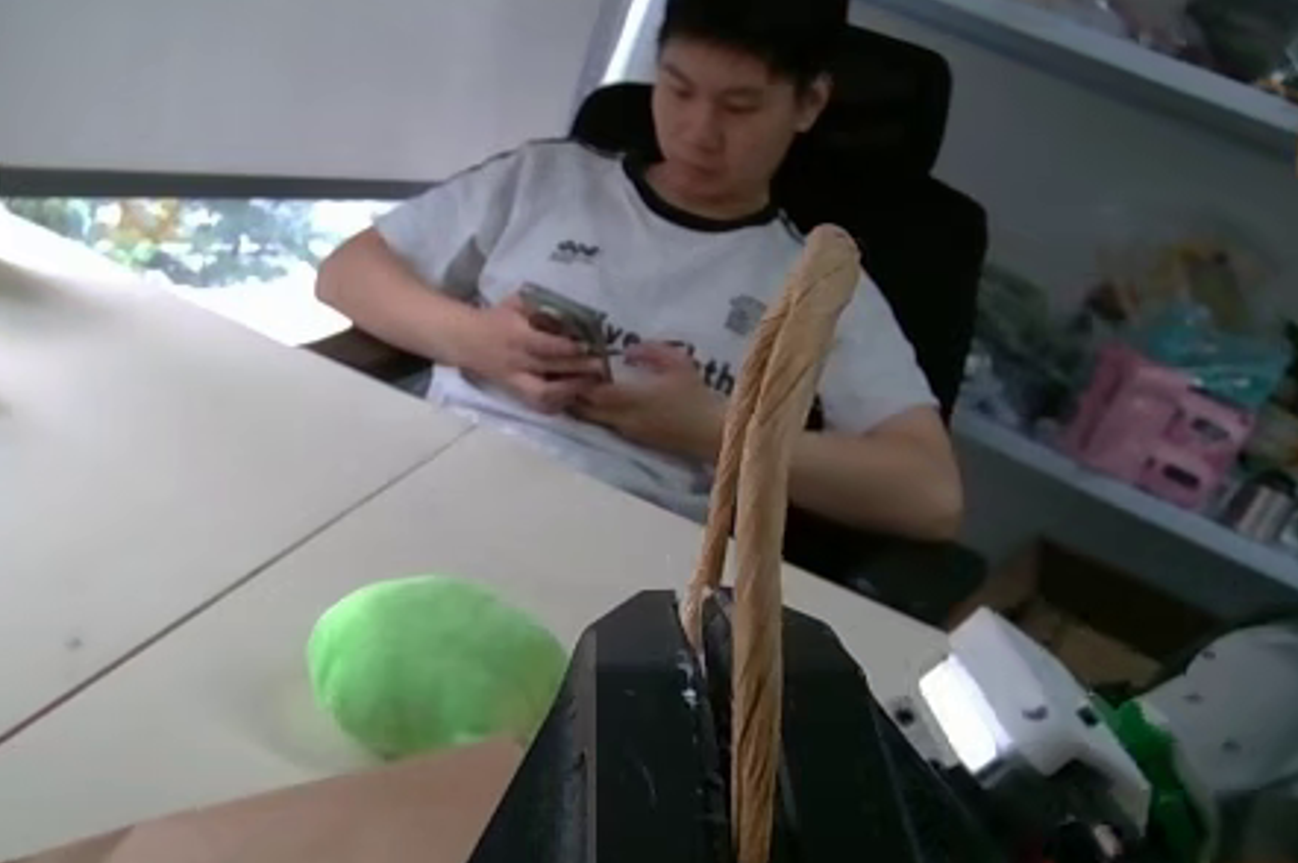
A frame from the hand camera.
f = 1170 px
- Could a parallel gripper set to 150 millimeters close around the green plush toy at 427,664? Reply YES or NO.
- YES.
- Quick one: depth of the green plush toy at 427,664?
- About 390 millimeters.
